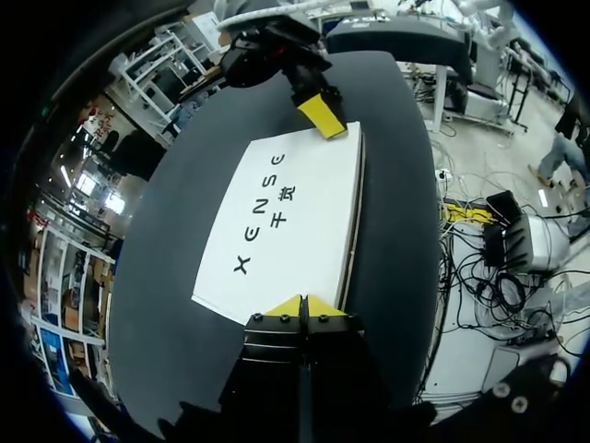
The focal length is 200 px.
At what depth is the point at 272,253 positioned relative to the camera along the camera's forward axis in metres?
0.143

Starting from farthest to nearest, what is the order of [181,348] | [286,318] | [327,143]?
[181,348], [327,143], [286,318]

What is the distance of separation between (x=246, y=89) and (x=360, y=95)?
1.313 feet

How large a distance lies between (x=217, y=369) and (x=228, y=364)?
0.075ft

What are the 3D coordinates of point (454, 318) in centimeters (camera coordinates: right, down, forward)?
(63.0, 37.7, 55.8)

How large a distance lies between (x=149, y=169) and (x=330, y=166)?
1709 millimetres

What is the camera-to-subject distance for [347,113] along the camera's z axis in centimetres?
25.9

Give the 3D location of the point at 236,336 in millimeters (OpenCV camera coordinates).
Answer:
(-73, 118, 180)

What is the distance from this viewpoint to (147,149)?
1200 mm

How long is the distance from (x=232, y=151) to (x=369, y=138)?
23.8cm

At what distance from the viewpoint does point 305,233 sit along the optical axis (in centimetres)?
13.9

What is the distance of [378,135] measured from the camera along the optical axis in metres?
0.220

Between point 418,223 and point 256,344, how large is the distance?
16.8 cm

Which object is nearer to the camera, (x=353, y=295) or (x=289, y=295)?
(x=289, y=295)

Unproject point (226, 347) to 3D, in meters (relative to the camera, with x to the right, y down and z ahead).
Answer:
(-0.088, 0.135, 0.178)

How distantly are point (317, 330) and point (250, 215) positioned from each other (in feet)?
0.396

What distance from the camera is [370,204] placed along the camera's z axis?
0.617ft

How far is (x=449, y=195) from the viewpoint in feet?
2.745

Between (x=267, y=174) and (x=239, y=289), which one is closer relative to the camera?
(x=239, y=289)

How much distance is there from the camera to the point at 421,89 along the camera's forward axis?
3.859 ft

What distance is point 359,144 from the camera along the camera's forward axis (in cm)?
15.8

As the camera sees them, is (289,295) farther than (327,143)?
No

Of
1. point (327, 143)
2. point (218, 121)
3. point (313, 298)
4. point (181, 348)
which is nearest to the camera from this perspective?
point (313, 298)
